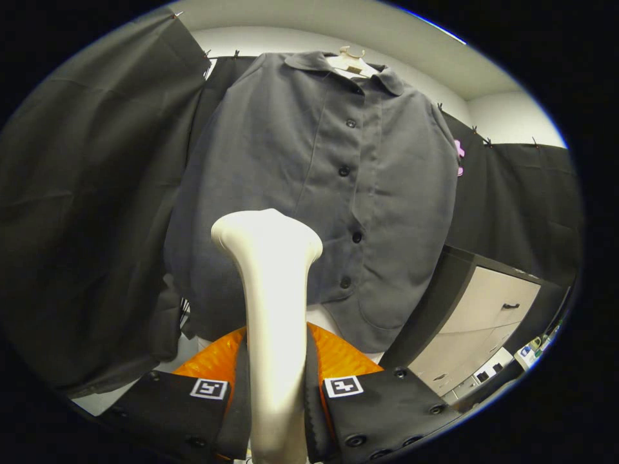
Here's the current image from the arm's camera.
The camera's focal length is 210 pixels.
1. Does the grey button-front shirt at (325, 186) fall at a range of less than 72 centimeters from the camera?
Yes.
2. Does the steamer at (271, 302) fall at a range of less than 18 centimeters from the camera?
Yes.
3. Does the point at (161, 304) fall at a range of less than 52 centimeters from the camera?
No.
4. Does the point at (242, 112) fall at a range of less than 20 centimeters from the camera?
No.
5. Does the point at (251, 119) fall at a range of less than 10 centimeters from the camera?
No.
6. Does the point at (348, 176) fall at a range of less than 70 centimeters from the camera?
Yes.
